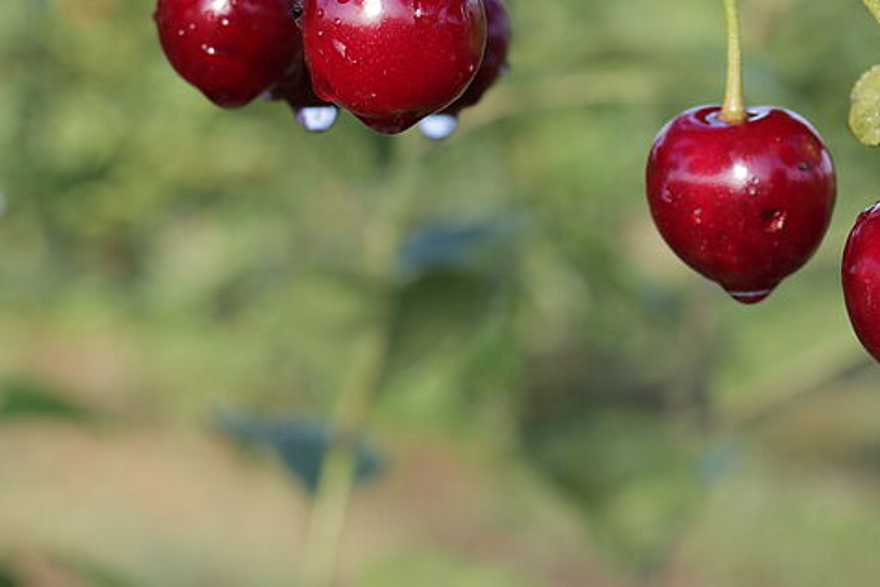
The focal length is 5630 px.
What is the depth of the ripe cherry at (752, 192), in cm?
66.2
